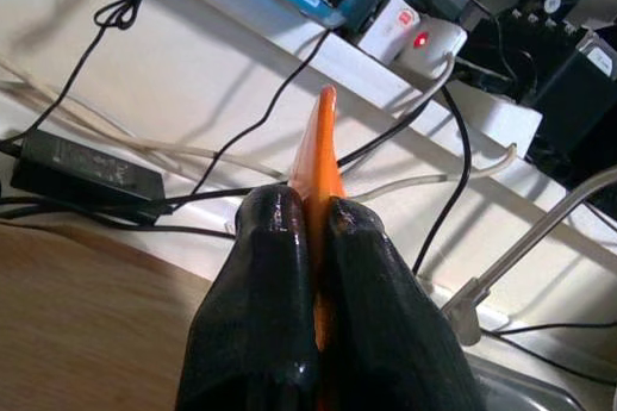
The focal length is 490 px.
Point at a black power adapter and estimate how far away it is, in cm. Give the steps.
Position in the image: (58, 168)
Edge pixels: (19, 156), (159, 198)
Span in pixels = √((159 - 19)² + (198 - 156)²) = 146 px
Real span ≈ 12.7 cm
Distance = focal length · real span / span in pixels = 490 · 12.7 / 146 = 42.6 cm
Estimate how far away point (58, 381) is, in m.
0.288
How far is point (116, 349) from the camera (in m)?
0.330
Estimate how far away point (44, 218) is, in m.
0.390
